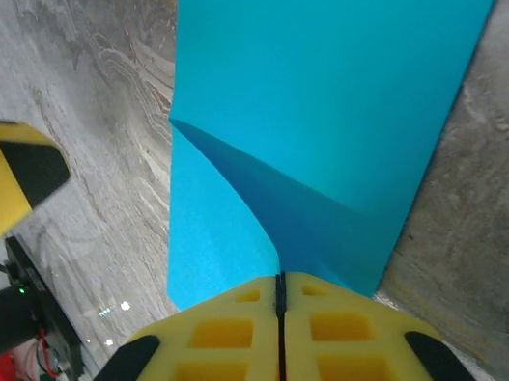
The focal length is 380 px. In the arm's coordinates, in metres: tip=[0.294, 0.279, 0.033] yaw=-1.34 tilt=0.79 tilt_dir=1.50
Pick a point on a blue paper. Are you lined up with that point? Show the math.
Blue paper: at (327, 31)
Where the gripper would land if it went straight down: (325, 263)
Error right in the image ≈ 0.001 m
Error up in the image ≈ 0.062 m
Image right, in the arm's axes = (cos(yaw), sin(yaw)) = (cos(-1.34), sin(-1.34)) = (0.229, -0.973)
Image up, in the arm's axes = (-sin(yaw), cos(yaw)) = (0.973, 0.229)
Move = error right × image right + error up × image up = 0.001 × (0.229, -0.973) + 0.062 × (0.973, 0.229) = (0.061, 0.013) m
Target = tip + move = (0.294, 0.279) + (0.061, 0.013) = (0.355, 0.292) m
Length of the move = √(0.061² + 0.013²) = 0.062 m
Lined up (within 0.02 m)? 0.062 ≥ 0.02, so no
